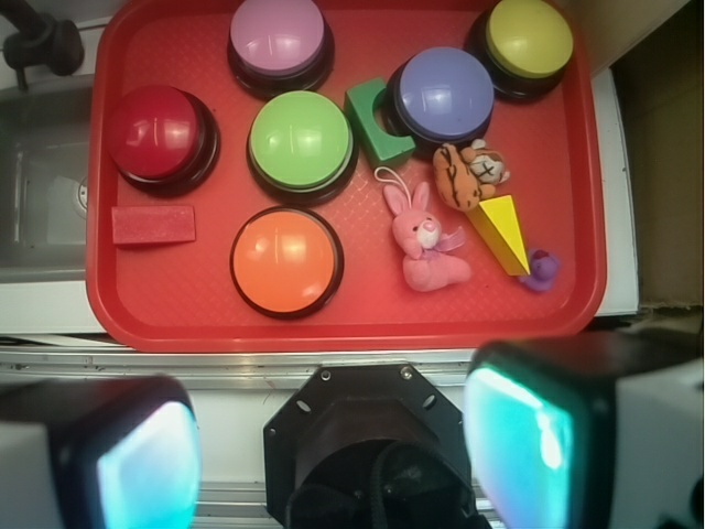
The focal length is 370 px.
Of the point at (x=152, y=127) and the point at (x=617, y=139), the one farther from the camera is the point at (x=617, y=139).
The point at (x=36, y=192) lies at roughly 29 centimeters from the camera.
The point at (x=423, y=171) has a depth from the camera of 29 centimeters.
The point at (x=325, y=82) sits 29 centimeters from the camera.
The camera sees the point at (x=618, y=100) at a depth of 31 centimeters.
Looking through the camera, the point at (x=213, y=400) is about 28 centimeters away.
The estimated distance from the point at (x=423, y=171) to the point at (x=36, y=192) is 32 centimeters.
